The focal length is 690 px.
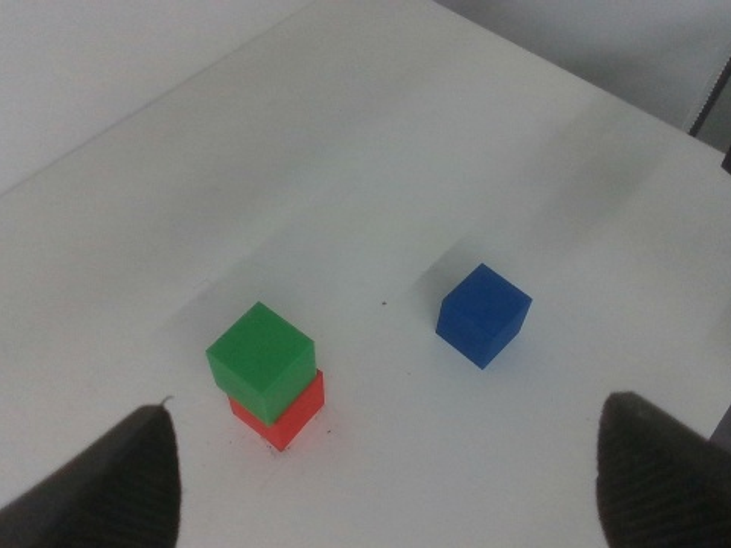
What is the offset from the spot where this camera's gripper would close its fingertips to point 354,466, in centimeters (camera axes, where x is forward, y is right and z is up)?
(38.3, -1.3, -11.1)

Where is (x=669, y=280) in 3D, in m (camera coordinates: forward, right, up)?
(0.596, 0.263, -0.006)

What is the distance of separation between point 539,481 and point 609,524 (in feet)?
1.33

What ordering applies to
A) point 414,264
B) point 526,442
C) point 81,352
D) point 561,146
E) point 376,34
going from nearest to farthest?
point 526,442 → point 81,352 → point 414,264 → point 561,146 → point 376,34

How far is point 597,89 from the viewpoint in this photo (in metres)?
0.74

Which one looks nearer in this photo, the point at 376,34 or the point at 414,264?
the point at 414,264

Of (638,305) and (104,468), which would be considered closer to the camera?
(104,468)

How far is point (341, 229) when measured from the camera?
2.074 feet

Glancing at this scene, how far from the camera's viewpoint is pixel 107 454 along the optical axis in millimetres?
96

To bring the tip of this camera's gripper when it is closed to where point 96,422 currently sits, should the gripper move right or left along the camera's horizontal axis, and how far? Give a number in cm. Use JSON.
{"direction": "left", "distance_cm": 20.8}

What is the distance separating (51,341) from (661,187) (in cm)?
56.3

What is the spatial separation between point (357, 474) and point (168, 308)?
216mm

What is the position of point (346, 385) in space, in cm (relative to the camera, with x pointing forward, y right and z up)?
(54.0, -1.5, -8.8)

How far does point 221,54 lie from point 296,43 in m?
0.09

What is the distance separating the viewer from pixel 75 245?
625 mm

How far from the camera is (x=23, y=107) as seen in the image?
623mm

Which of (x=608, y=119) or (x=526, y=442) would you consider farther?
(x=608, y=119)

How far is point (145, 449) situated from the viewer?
10.3 cm

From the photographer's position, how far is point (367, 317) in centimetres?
57.6

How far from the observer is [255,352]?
0.44 m

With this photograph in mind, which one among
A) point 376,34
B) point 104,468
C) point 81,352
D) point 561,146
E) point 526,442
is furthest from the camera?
point 376,34

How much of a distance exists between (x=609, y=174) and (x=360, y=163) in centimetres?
24.2

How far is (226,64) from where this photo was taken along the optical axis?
2.519 feet

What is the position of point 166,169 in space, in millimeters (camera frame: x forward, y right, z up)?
(679, -195, 102)

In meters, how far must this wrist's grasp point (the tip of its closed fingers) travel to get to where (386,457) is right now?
0.40

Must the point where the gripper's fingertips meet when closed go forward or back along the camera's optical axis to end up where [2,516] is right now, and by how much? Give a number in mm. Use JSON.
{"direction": "back", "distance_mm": 37}

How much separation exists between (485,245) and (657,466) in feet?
1.74
